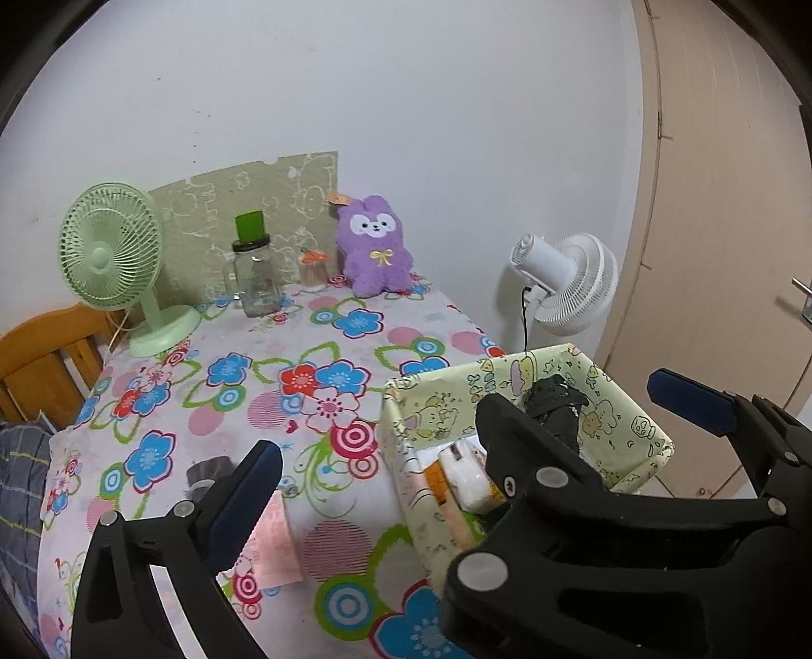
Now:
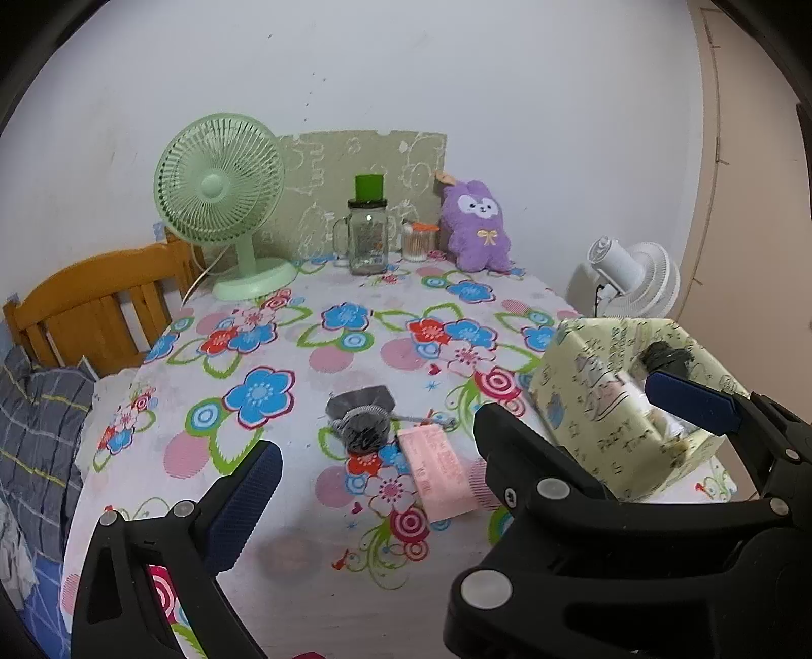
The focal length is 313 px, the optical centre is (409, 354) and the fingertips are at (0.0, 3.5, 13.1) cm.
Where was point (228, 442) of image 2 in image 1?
[126, 505]
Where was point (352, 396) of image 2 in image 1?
[202, 466]
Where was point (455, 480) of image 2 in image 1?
[283, 552]
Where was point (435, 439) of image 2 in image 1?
[273, 508]
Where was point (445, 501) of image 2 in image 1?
[273, 570]
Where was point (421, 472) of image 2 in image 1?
[253, 542]
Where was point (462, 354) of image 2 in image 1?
[324, 405]
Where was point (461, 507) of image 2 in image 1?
[287, 577]
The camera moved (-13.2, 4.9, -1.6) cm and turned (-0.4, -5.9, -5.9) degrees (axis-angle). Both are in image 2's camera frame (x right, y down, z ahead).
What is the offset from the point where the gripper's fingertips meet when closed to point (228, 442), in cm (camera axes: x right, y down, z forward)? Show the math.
In image 1: (126, 505)
Lens distortion: too large to triangulate
Depth by eye ≈ 25.4 cm
Right of the camera ≈ -17.3 cm
Down from the camera ≈ 8.4 cm
Offset = (right, down, depth) − fingertips = (-17.3, 8.4, 25.4) − (0.0, 3.5, 13.1) = (-17.3, 4.9, 12.3) cm
Between the fingers? no
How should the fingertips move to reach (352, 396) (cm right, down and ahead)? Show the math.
In image 1: (202, 466)
Lens distortion: too large to triangulate
Depth by eye ≈ 26.8 cm
Right of the camera = (x − centre x) × depth / focal length = (352 − 409) × 26.8 / 313 = -4.9 cm
Down from the camera = (y − centre y) × depth / focal length = (396 − 354) × 26.8 / 313 = 3.6 cm
Offset = (right, down, depth) − fingertips = (-4.9, 3.6, 26.8) − (0.0, 3.5, 13.1) = (-4.9, 0.1, 13.7) cm
Between the fingers? no
